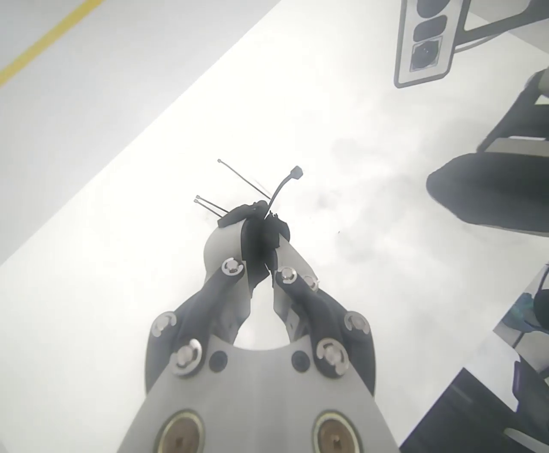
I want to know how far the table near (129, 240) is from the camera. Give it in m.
That's 0.315 m.
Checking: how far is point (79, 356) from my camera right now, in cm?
28.9 cm from the camera.
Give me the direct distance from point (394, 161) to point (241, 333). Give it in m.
My estimate is 0.354 m.
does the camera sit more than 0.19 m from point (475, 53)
Yep.
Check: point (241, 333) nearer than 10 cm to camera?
Nope.
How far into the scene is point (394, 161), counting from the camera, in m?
Its depth is about 0.302 m.
